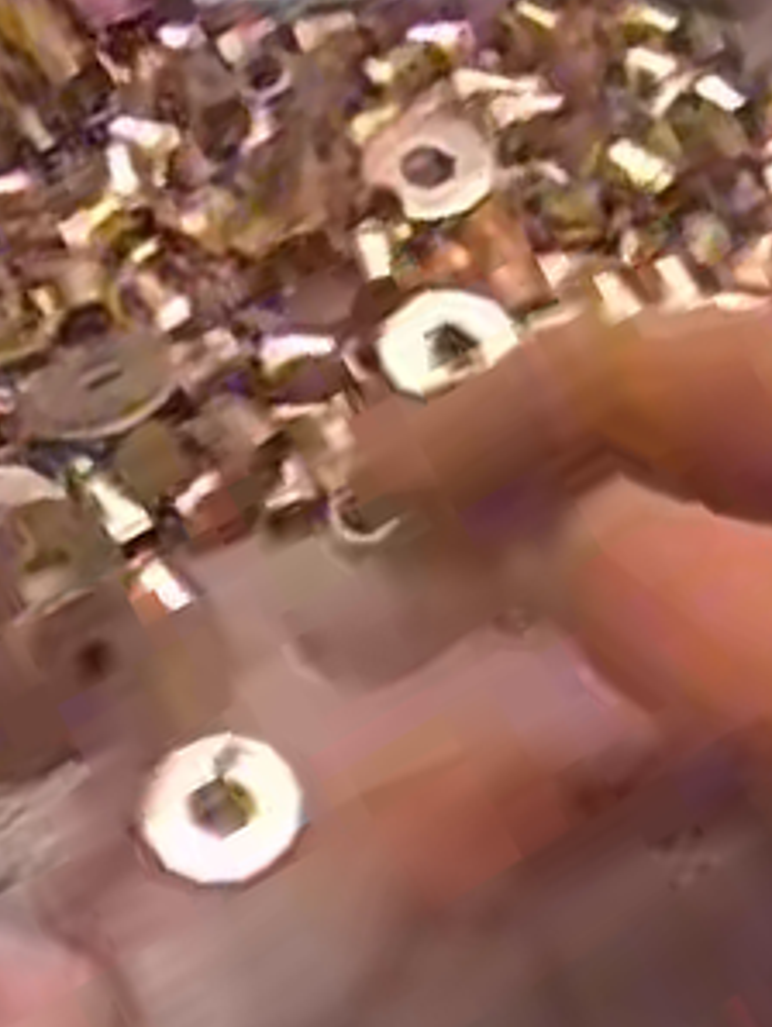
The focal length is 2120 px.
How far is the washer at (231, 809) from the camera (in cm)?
28.4
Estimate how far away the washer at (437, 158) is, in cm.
33.9
